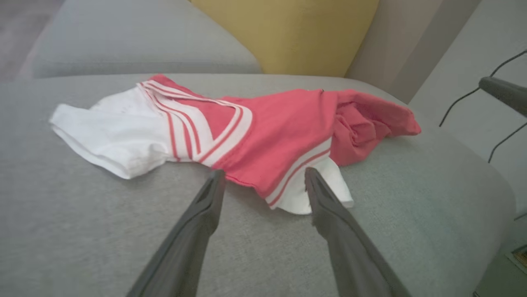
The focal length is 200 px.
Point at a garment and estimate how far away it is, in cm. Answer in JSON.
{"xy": [264, 136], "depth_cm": 18.1}
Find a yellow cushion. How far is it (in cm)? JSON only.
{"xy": [301, 34], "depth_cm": 56.4}
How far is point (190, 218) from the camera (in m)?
0.074
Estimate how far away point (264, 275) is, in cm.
15.1
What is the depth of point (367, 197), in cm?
23.2
